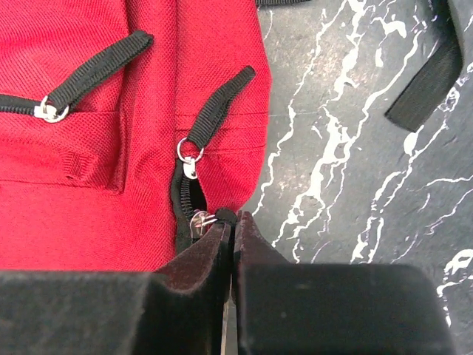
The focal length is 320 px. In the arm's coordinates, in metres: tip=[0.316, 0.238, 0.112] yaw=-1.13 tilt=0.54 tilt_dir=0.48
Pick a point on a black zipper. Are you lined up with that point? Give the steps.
Black zipper: at (51, 110)
Going straight down, the gripper lands at: (241, 161)
Error right in the image ≈ -0.074 m
Error up in the image ≈ 0.050 m
Image right, in the arm's axes = (cos(yaw), sin(yaw)) = (cos(-1.13), sin(-1.13)) = (0.427, -0.904)
Image up, in the arm's axes = (-sin(yaw), cos(yaw)) = (0.904, 0.427)
Move = error right · image right + error up · image up = -0.074 · (0.427, -0.904) + 0.050 · (0.904, 0.427) = (0.014, 0.088) m
Goal = tip + move = (0.316, 0.238) + (0.014, 0.088) = (0.330, 0.326) m
Length of the move = √(0.014² + 0.088²) = 0.089 m
Lined up (within 0.02 m)? 0.089 ≥ 0.02, so no
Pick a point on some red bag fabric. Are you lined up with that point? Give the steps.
Red bag fabric: at (53, 190)
Going straight down, the gripper lands at: (241, 161)
Error right in the image ≈ -0.092 m
Error up in the image ≈ 0.008 m, ignoring height (the point only appears below the landing spot because of the viewpoint)
Image right, in the arm's axes = (cos(yaw), sin(yaw)) = (cos(-1.13), sin(-1.13)) = (0.427, -0.904)
Image up, in the arm's axes = (-sin(yaw), cos(yaw)) = (0.904, 0.427)
Move = error right · image right + error up · image up = -0.092 · (0.427, -0.904) + 0.008 · (0.904, 0.427) = (-0.032, 0.087) m
Goal = tip + move = (0.316, 0.238) + (-0.032, 0.087) = (0.284, 0.325) m
Length of the move = √((-0.032)² + 0.087²) = 0.093 m
Lined up (within 0.02 m)? 0.093 ≥ 0.02, so no
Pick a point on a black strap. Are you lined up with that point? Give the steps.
Black strap: at (426, 92)
Going straight down, the gripper lands at: (241, 161)
Error right in the image ≈ 0.130 m
Error up in the image ≈ 0.051 m
Image right, in the arm's axes = (cos(yaw), sin(yaw)) = (cos(-1.13), sin(-1.13)) = (0.427, -0.904)
Image up, in the arm's axes = (-sin(yaw), cos(yaw)) = (0.904, 0.427)
Move = error right · image right + error up · image up = 0.130 · (0.427, -0.904) + 0.051 · (0.904, 0.427) = (0.102, -0.096) m
Goal = tip + move = (0.316, 0.238) + (0.102, -0.096) = (0.418, 0.142) m
Length of the move = √(0.102² + (-0.096)²) = 0.140 m
Lined up (within 0.02 m)? 0.140 ≥ 0.02, so no
